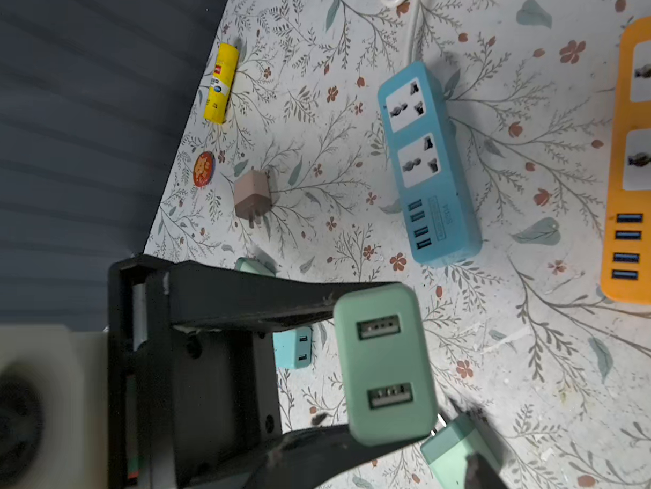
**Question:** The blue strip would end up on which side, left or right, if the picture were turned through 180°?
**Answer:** left

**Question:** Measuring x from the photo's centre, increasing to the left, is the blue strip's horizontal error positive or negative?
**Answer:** negative

